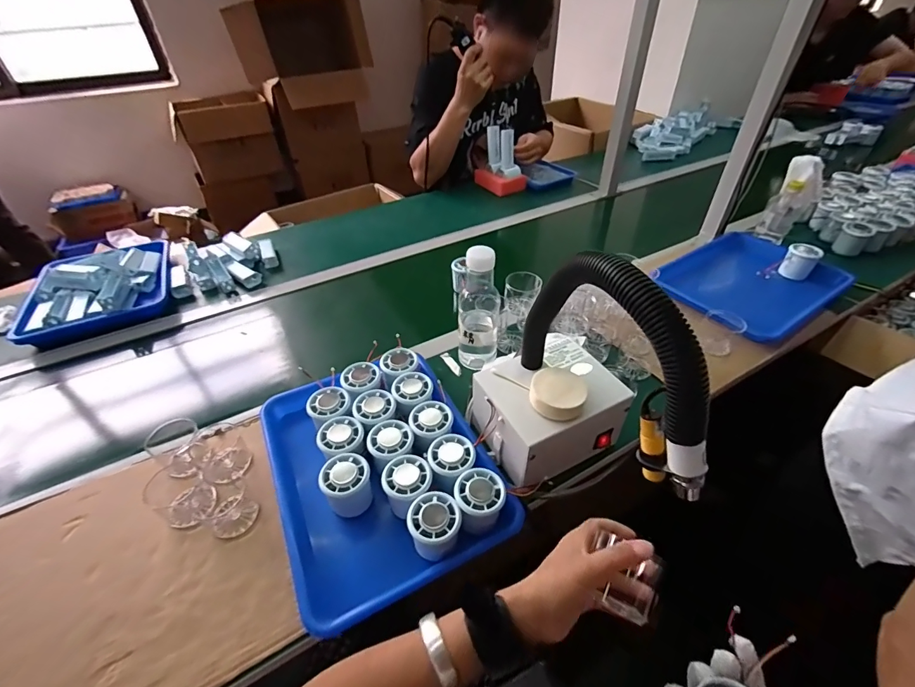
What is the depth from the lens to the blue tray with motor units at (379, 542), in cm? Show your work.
Edge pixels: (304, 628), (523, 504)
True span across the line of sight: about 32.4 cm
Span in pixels = sqrt((523 - 304)^2 + (628 - 504)^2) = 252 px
Focal length: about 410 px
Depth = focal length * true span / span in pixels = 410 * 32.4 / 252 = 52.7 cm
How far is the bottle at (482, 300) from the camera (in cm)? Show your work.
Edge pixels: (479, 245), (479, 370)
True span across the line of sight: about 19.4 cm
Span in pixels = 370 - 245 = 125 px
Depth = focal length * true span / span in pixels = 410 * 19.4 / 125 = 63.6 cm
